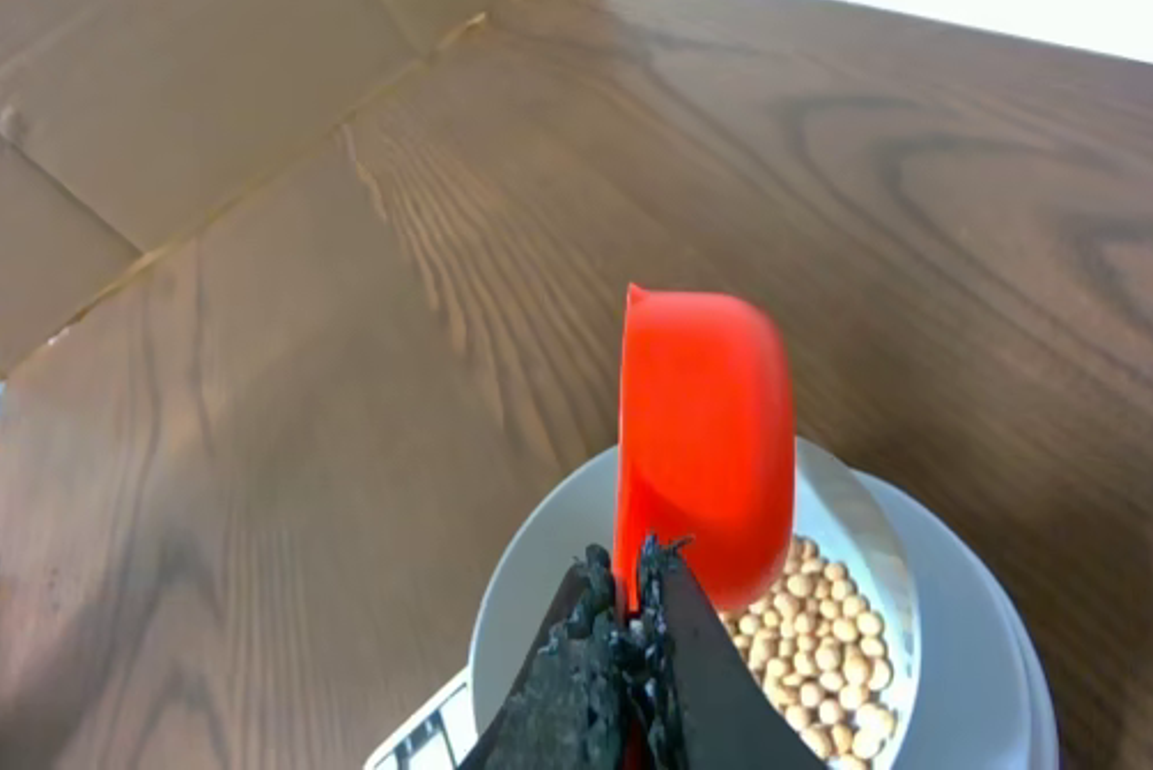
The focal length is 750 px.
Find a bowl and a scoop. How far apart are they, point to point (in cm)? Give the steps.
Bowl: pixel (839, 518), depth ≈ 20.2 cm
Scoop: pixel (708, 382), depth ≈ 11.5 cm
Difference across the image ≈ 6.2 cm
Depth difference = 20.2 - 11.5 = 8.7 cm
Distance = sqrt(difference across the image^2 + depth difference^2) = sqrt(6.2^2 + 8.7^2) = 10.7 cm
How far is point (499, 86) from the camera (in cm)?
69.2
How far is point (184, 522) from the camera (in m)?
0.467
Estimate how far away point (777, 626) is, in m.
0.211
